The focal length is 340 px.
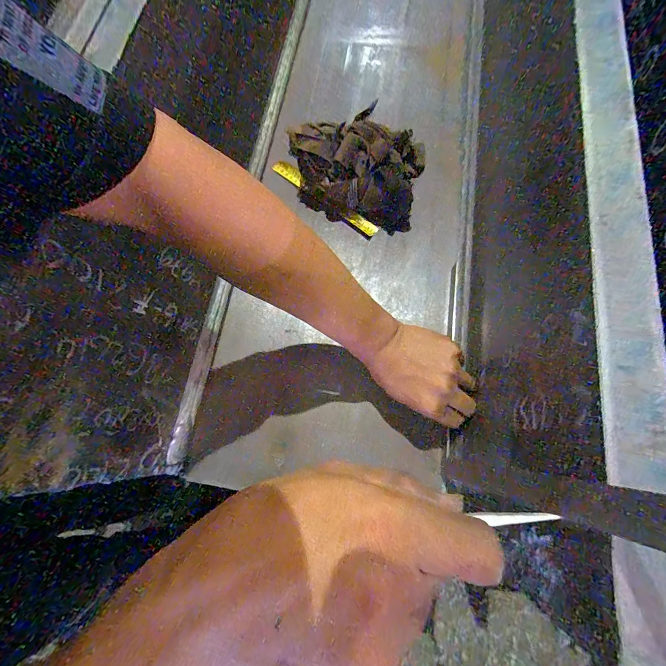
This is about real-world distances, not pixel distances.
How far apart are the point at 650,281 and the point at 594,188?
0.064m

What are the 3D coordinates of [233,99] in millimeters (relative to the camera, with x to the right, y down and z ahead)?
(-153, -357, 522)

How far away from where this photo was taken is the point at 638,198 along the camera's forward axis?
7.85 inches

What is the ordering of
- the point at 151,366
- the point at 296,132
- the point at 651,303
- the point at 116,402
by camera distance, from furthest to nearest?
the point at 296,132 > the point at 151,366 > the point at 116,402 > the point at 651,303

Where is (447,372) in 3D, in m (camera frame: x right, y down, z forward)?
(0.109, 0.037, 0.323)

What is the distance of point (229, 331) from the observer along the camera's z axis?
460 millimetres

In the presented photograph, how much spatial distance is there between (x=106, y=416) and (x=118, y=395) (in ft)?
0.071

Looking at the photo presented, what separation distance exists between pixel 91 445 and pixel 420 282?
403 mm

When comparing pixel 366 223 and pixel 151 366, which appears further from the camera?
pixel 366 223

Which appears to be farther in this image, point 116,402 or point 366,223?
point 366,223

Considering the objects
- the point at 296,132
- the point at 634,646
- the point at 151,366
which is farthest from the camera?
the point at 296,132

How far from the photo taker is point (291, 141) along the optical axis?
0.447 metres

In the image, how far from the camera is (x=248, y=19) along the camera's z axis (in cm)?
44.8

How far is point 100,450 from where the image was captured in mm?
299

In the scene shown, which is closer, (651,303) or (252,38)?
(651,303)

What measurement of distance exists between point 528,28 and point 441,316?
1.030 ft

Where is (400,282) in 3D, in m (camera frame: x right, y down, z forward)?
(0.093, -0.069, 0.466)

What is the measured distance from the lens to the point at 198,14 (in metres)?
0.441

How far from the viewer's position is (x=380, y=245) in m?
0.480

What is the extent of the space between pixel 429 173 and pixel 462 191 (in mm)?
70

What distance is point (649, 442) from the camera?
0.529 feet

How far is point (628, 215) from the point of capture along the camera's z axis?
0.197 metres

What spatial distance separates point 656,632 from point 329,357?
34.3 centimetres
